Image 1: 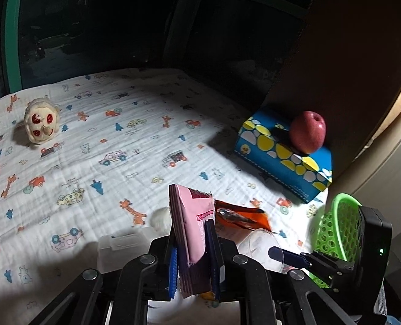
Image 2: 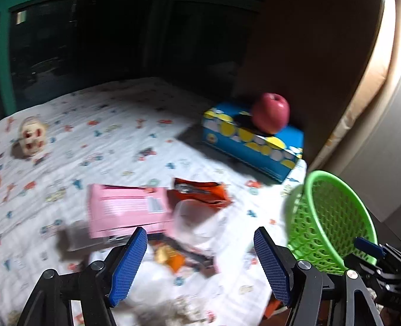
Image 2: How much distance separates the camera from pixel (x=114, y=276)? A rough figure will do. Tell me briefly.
Along the camera's viewing axis, pixel (x=114, y=276) is 6 cm out.

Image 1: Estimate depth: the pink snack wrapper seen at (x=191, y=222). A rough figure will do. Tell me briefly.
The depth of the pink snack wrapper seen at (x=191, y=222) is 10 cm.

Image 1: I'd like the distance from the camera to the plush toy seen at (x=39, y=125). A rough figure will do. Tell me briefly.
The camera sees the plush toy seen at (x=39, y=125) at a depth of 25 cm.

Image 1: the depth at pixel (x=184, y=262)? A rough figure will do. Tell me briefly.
From the lens, pixel (x=184, y=262) is about 9 cm away.

